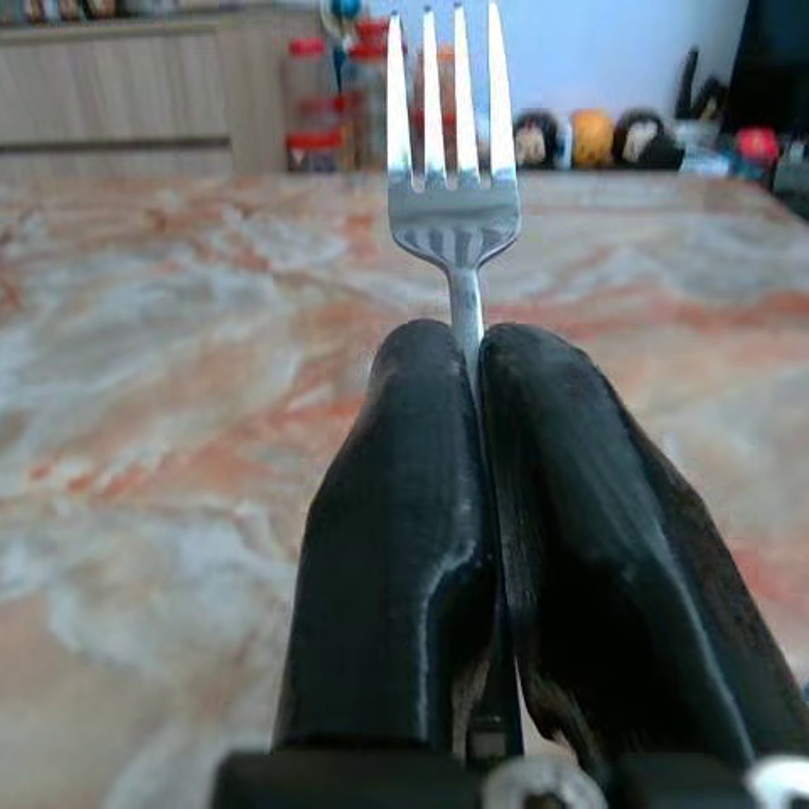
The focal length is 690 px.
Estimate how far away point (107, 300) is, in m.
0.46
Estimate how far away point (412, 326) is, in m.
0.10
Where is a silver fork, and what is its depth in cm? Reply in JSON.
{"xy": [457, 226], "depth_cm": 12.0}
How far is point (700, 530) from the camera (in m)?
0.07
